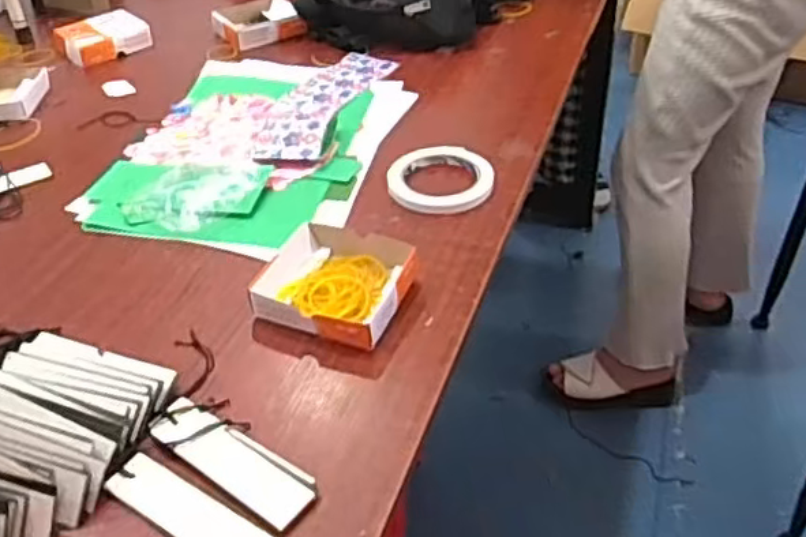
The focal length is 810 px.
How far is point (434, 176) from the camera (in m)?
0.815
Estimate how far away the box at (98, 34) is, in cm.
116.7
